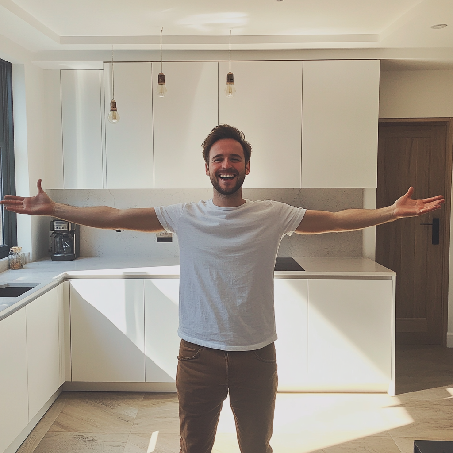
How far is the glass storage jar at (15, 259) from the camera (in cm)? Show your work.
Edge pixels: (16, 246), (16, 269)
Physical size ~ 17.4 cm
Size in the image = 269 - 246 = 23 px
Focal length ~ 480 px
Depth = focal length * physical size / size in the image = 480 * 17.4 / 23 = 363.1 cm
